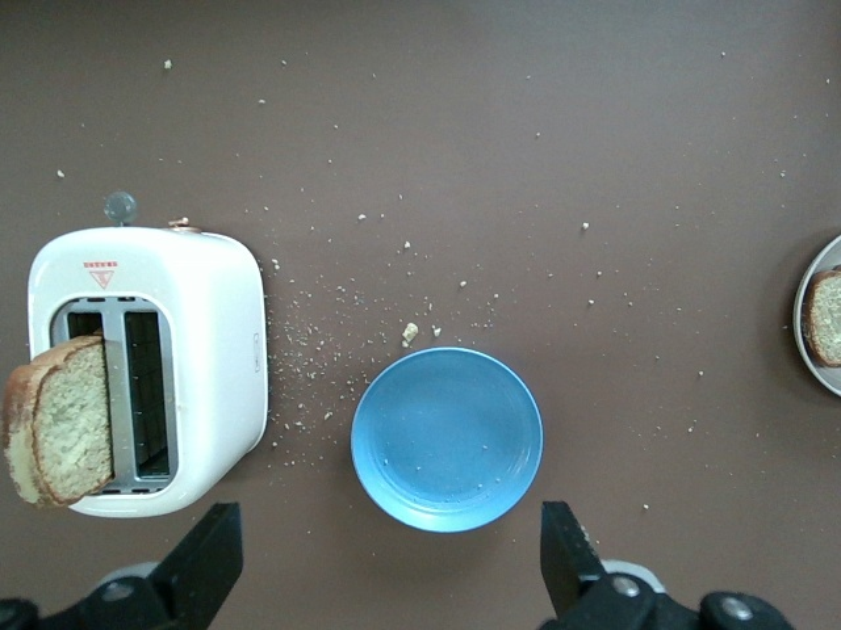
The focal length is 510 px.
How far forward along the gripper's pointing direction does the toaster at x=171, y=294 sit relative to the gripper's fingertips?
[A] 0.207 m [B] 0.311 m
A
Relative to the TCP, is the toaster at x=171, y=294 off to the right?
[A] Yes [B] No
B
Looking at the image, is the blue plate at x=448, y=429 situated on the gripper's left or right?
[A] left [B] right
B
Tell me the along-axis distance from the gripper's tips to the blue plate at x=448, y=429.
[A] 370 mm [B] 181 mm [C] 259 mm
A
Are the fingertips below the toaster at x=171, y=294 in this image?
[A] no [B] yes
B
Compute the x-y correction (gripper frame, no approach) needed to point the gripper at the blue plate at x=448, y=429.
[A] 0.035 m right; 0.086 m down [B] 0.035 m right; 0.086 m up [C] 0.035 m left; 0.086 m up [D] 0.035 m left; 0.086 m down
A
